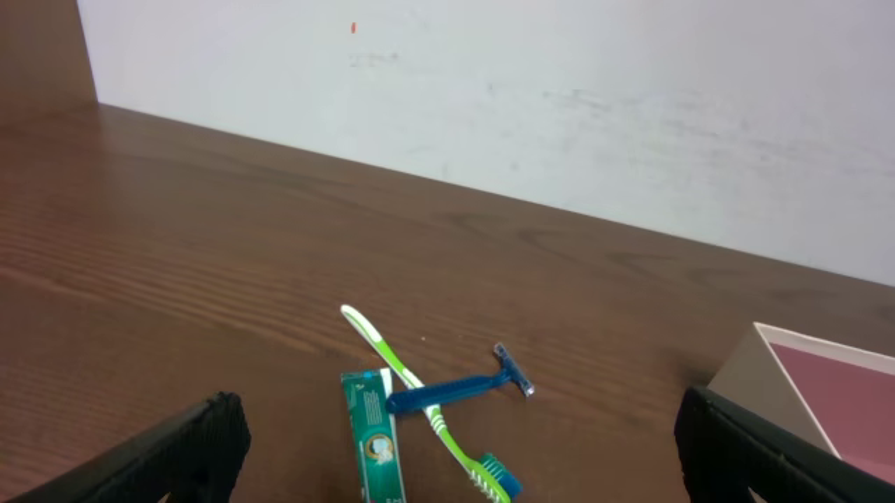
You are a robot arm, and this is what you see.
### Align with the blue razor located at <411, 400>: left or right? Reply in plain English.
The side of the gripper that the blue razor located at <411, 400> is on is the left.

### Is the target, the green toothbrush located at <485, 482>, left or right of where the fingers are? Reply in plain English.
To bring the tool in line with the green toothbrush located at <485, 482>, nudge it right.

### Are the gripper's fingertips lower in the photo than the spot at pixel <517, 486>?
Nope.

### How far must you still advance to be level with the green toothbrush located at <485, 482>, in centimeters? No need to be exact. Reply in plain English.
The axial distance from the jaws to the green toothbrush located at <485, 482> is 10 cm.

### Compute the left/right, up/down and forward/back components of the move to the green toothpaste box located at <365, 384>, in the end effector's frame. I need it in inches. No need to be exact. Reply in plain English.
Measured from the fingertips in the gripper's own frame, the green toothpaste box located at <365, 384> lies 2 in left, 5 in down and 6 in forward.

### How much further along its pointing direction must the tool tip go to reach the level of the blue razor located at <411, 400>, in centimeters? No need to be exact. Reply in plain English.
Along the gripper's pointing direction, the blue razor located at <411, 400> lies ahead of the fingertips by 14 cm.

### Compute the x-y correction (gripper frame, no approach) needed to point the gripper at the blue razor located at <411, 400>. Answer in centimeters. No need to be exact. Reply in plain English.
The sideways and vertical offset from the gripper's axis to the blue razor located at <411, 400> is 2 cm left and 14 cm down.

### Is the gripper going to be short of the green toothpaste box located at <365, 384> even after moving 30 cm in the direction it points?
nope

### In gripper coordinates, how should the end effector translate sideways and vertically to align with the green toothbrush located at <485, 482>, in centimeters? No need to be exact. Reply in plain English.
In the end effector's frame, pointing the fingers straight at the green toothbrush located at <485, 482> calls for a shift of 2 cm right and 15 cm down.

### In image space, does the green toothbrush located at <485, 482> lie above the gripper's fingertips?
Nope.

